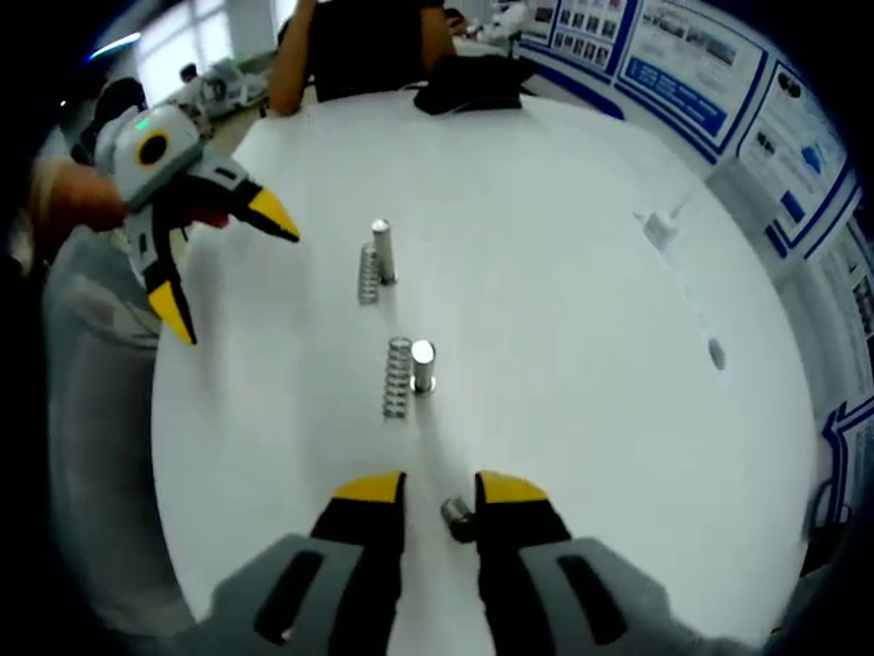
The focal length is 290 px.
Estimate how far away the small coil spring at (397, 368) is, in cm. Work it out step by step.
True span ≈ 5.6 cm
Edge pixels: (393, 418), (401, 337)
Span in the image = √((401 − 393)² + (418 − 337)²) = 81 px
Distance = focal length × true span ÷ span in the image = 290 × 5.6 ÷ 81 = 20.0 cm
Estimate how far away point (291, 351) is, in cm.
19.1
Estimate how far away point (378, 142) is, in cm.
32.5
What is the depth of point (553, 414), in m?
0.186
